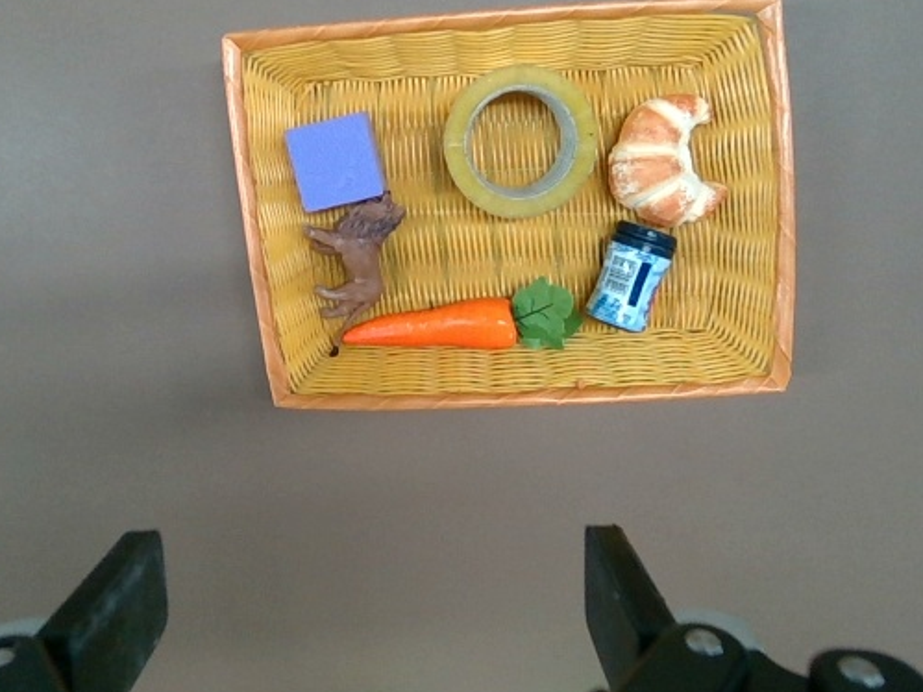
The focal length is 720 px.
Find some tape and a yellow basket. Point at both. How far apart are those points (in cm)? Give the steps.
Tape: at (574, 163), depth ≈ 52.2 cm
Yellow basket: at (718, 339), depth ≈ 57.1 cm
Gap in the image plane ≈ 18.3 cm
Depth gap = 57.1 − 52.2 = 4.9 cm
Distance = √(gap in the image plane² + depth gap²) = √(18.3² + 4.9²) = 18.9 cm
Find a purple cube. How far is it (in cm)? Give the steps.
Pixel: (335, 154)
Opposite edges: (294, 173), (378, 151)
Size in pixels = √((378 − 294)² + (173 − 151)²) = 87 px
Actual size ≈ 6.3 cm
Depth = focal length × actual size ÷ size in pixels = 720 × 6.3 ÷ 87 = 52.1 cm
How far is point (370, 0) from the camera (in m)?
0.562
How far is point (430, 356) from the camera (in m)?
0.580
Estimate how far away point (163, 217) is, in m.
0.598
